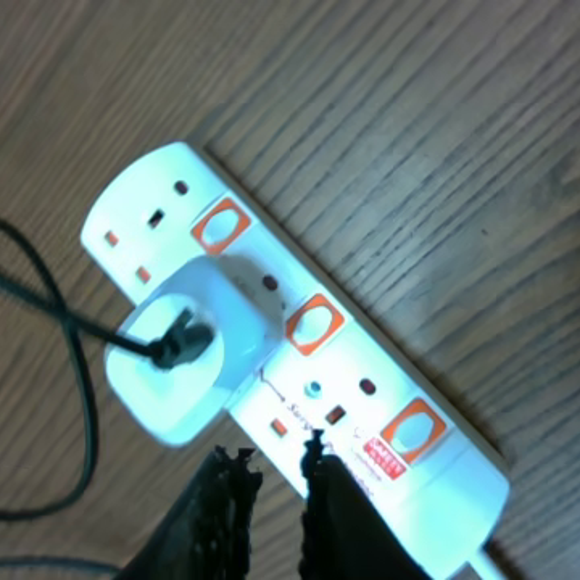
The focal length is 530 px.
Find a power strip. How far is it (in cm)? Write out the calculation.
Location: (339, 384)
Edge pixels: (238, 422), (357, 308)
Apparent span = √((357 - 238)² + (422 - 308)²) = 165 px
True span ≈ 6.7 cm
Depth = focal length · true span / apparent span = 530 · 6.7 / 165 = 21.5 cm
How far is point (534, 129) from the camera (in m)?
0.192
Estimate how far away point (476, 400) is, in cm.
20.8
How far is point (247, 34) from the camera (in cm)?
22.5
